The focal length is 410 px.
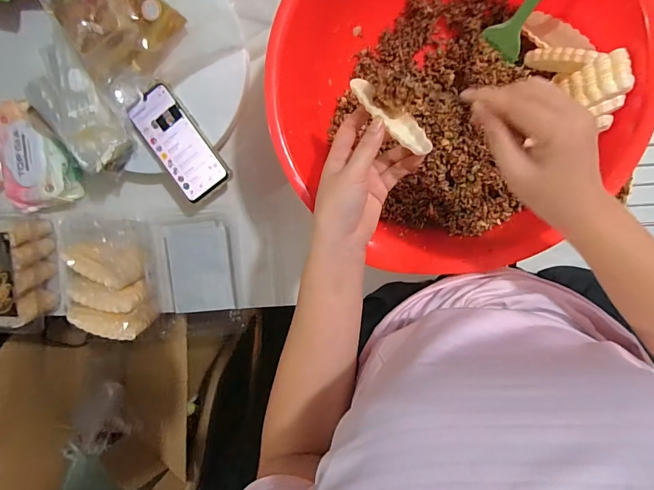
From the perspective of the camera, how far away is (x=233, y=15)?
554 mm

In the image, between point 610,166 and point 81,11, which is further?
point 81,11

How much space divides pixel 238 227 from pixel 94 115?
0.242 metres

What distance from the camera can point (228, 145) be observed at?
2.096ft

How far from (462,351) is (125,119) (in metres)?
0.541

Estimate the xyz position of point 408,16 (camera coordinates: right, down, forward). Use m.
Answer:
(0.109, -0.304, 0.512)

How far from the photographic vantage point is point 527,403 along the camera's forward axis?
0.218 m

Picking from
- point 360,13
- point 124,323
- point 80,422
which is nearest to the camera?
point 360,13

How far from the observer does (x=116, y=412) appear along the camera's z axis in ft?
2.860

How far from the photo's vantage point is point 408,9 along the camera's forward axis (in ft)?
1.661

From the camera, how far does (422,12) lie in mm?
503

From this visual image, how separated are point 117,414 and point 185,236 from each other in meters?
0.446

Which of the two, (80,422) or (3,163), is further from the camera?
(80,422)

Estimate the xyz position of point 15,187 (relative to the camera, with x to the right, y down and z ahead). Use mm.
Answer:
(-482, -93, 664)

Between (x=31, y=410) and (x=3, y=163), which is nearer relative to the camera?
(x=3, y=163)

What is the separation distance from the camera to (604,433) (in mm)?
197

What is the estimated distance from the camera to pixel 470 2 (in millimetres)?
488

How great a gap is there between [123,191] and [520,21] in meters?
0.642

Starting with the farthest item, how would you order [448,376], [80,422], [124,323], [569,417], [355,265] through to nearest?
[80,422] > [124,323] > [355,265] > [448,376] > [569,417]

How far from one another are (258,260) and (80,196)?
1.017 feet

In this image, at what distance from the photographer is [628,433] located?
195mm

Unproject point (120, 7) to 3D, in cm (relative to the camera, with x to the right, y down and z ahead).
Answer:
(-26.1, -30.4, 51.6)

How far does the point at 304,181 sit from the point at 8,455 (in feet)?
3.115
